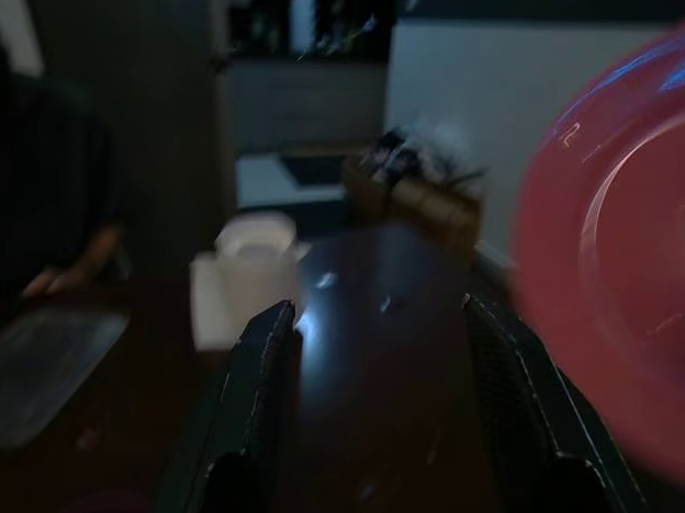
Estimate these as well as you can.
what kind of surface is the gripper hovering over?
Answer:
a dark, glossy tabletop
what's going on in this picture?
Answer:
a dim, blurry view past two dark gripper fingers shows a dark shiny table with a pale roll-like object on it, a big round pinkish-red item on the right and a person sitting at the left.
I want to know how far the point at (74, 361) is from the camera.
Answer:
446 mm
How much farther than the point at (257, 464) is the point seen at (615, 280) from the camera?
Answer:
109 mm
From the viewpoint of this shot, is the point at (622, 202) under 300 mm away?
Answer:
Yes
Can you tell if the point at (255, 236) is closer to the camera than the point at (12, 458)?
Answer:
No
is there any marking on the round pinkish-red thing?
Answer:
yes, there's a small pale mark near its rim that looks like a number 2.
